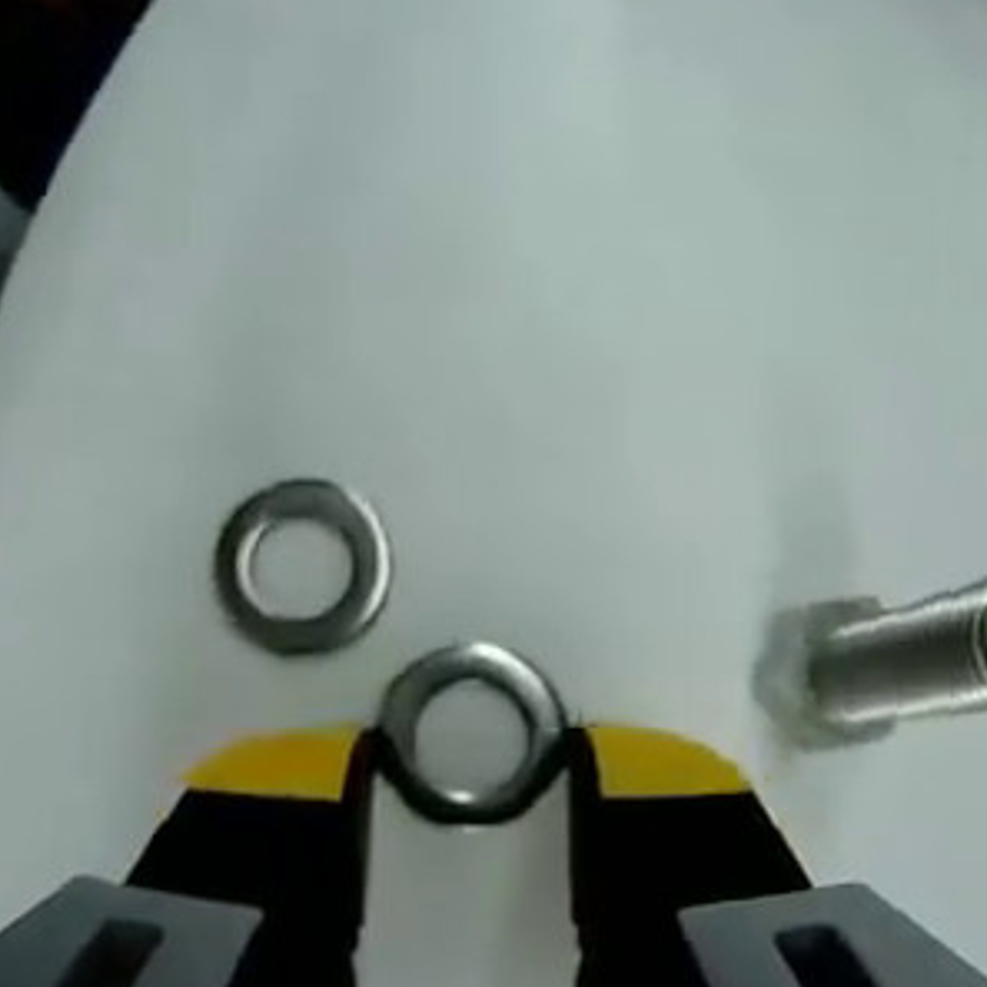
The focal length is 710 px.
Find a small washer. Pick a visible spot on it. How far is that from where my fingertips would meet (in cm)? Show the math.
Where the fingertips would meet: pixel (463, 745), depth ≈ 12.5 cm
Small washer: pixel (327, 506), depth ≈ 14.2 cm
Ahead = object depth − fingertip depth = 14.2 − 12.5 = 1.7 cm
Right of the fingertips ≈ -2.7 cm
Down from the fingertips ≈ -4.5 cm
Distance = √(ahead² + right² + down²) = √(1.7² + (-2.7)² + (-4.5)²) = 5.5 cm
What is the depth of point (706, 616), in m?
0.130
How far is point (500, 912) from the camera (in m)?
0.109
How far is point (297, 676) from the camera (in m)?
0.129
